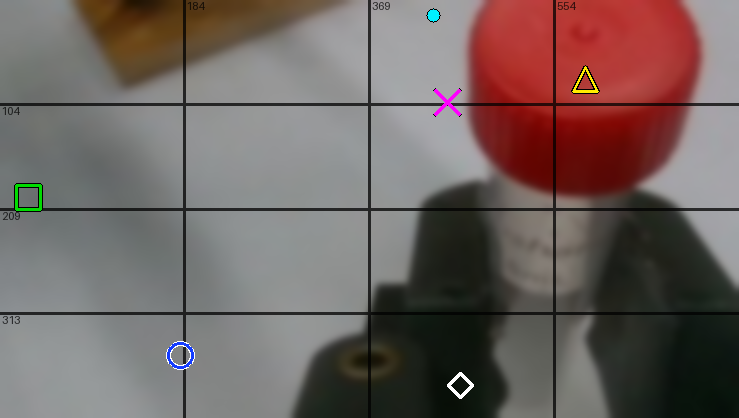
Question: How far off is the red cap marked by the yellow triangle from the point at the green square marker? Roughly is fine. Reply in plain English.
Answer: Best guess: 29 centimetres.

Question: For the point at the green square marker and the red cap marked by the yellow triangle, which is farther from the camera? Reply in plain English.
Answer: The point at the green square marker, by depth.

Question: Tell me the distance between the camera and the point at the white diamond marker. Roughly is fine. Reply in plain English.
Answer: Maybe 8 centimetres.

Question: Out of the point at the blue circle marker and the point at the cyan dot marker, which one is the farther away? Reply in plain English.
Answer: The point at the cyan dot marker, it's more distant.

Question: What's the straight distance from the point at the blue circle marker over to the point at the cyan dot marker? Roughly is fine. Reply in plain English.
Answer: Straight line: 20 centimetres.

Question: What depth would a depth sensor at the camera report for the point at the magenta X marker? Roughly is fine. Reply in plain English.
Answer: Looks like 32 centimetres.

